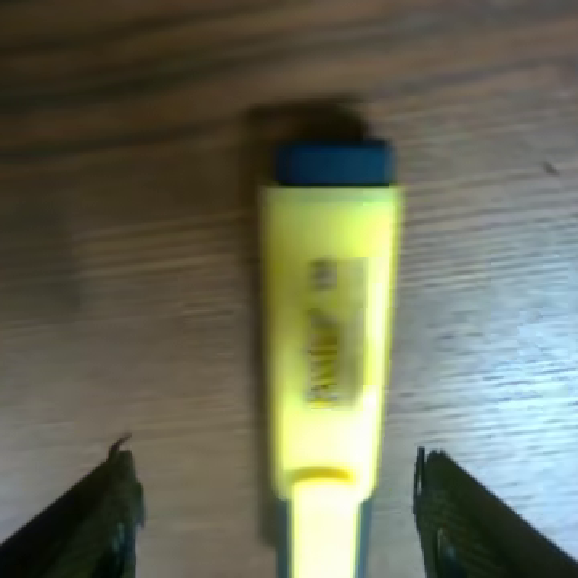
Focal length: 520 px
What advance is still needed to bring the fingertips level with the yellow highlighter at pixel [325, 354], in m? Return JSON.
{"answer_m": 0.021}
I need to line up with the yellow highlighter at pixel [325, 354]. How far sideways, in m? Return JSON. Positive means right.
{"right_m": 0.009}
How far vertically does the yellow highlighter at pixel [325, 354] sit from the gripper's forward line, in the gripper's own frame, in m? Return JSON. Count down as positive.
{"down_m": -0.013}
